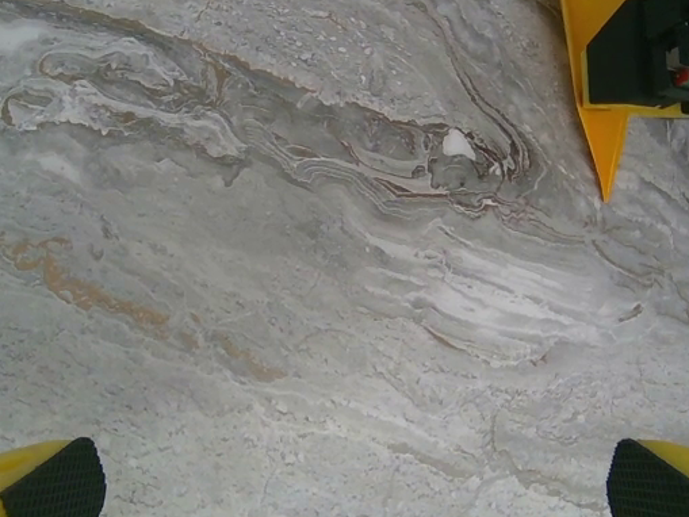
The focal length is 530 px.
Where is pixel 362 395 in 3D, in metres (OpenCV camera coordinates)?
(0.008, 0.063, 0.241)

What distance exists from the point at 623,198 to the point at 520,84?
0.101m

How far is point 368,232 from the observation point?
266mm

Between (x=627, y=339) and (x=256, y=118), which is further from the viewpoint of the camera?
(x=627, y=339)

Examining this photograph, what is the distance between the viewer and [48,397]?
0.194 meters

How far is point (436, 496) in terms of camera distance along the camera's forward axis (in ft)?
0.793

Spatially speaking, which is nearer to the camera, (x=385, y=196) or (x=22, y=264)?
(x=22, y=264)

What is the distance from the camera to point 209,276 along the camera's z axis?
0.752ft

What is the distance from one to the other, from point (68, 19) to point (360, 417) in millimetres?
220

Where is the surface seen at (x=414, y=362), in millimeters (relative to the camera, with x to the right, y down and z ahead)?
(34, 50, 256)

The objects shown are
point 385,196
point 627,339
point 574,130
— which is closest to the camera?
point 385,196

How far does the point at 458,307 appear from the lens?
0.274 metres

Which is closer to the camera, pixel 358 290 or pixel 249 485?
pixel 249 485

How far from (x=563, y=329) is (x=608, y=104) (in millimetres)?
134

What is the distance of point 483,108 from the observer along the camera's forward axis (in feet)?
1.047

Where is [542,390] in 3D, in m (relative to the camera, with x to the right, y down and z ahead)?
(0.105, 0.070, 0.280)

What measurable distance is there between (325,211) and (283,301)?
50mm

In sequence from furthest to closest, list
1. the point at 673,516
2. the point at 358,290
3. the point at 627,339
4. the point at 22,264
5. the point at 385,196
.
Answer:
the point at 627,339
the point at 385,196
the point at 358,290
the point at 22,264
the point at 673,516

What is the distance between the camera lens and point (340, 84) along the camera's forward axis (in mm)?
284

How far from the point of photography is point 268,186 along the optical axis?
0.825 ft

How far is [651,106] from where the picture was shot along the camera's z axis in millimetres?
290

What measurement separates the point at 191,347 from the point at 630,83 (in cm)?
26.8
